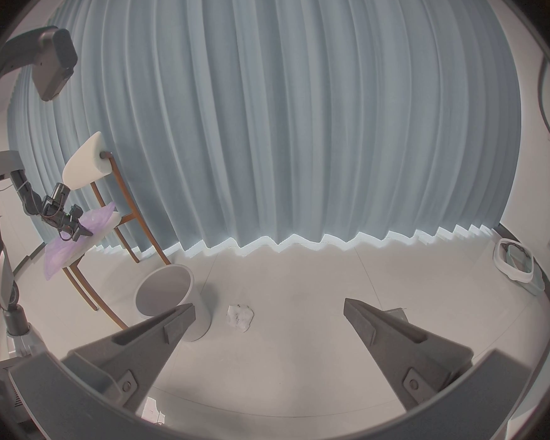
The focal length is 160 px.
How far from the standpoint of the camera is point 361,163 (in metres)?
0.65

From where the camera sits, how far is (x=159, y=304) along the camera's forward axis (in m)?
0.49

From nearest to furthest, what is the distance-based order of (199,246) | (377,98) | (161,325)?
(161,325), (377,98), (199,246)

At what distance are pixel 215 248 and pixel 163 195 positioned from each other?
1.442ft

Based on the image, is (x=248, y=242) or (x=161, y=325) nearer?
(x=161, y=325)

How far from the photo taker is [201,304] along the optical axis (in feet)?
1.63

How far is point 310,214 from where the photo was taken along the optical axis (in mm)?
828

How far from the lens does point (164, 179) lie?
0.73 meters

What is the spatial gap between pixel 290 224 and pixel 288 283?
33.4 cm

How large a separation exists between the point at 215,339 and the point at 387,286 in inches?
29.67

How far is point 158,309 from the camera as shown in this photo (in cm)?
47.5

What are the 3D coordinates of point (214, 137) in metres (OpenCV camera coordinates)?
(-0.239, -0.333, 0.595)

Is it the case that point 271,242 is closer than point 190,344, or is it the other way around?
point 190,344

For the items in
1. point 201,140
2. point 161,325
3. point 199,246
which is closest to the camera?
point 161,325

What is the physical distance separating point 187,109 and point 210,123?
0.537 feet

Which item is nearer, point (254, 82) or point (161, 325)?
point (161, 325)

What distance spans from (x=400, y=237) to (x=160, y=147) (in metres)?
1.45

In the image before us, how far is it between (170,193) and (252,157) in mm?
480

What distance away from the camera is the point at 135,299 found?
0.39 m

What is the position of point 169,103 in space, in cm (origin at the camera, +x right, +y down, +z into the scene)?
(-43.7, -49.4, 52.0)

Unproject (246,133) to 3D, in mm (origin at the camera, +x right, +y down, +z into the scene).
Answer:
(-125, -383, 672)

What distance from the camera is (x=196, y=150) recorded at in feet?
2.24

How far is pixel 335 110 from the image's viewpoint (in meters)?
0.57
